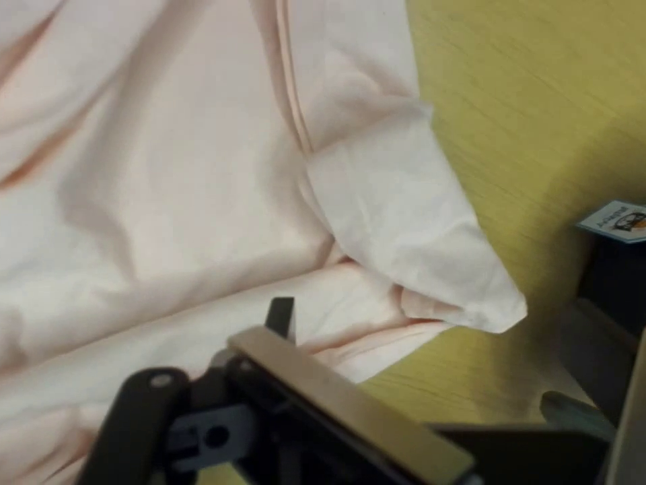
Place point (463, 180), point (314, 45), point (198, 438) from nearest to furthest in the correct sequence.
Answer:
point (198, 438) < point (314, 45) < point (463, 180)

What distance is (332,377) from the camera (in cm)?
10.0

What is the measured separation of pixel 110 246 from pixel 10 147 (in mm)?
53

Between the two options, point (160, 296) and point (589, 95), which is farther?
point (589, 95)

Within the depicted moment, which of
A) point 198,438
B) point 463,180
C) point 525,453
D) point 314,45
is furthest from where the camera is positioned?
point 463,180

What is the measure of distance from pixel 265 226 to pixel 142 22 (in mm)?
100

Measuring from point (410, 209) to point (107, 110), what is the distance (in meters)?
0.138

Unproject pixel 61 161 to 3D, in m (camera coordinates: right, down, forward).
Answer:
(-0.105, -0.033, 0.203)

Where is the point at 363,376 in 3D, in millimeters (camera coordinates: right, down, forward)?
(23, 76, 280)

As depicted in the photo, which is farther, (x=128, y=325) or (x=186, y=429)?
(x=128, y=325)

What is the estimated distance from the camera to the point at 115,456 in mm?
83

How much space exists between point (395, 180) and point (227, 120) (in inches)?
3.17

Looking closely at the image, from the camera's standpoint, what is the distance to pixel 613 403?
12.8 cm

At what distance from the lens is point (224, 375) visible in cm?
11.2

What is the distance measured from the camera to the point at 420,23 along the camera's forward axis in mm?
238

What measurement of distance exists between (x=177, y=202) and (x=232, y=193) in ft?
0.081

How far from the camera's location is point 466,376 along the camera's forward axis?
31.0 cm

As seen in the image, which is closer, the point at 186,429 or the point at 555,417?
the point at 186,429

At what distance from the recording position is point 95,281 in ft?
0.720

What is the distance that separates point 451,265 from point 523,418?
0.526 feet

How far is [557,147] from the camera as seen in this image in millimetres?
285

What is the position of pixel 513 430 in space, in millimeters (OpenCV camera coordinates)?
(37, 36, 94)

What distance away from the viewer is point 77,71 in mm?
195
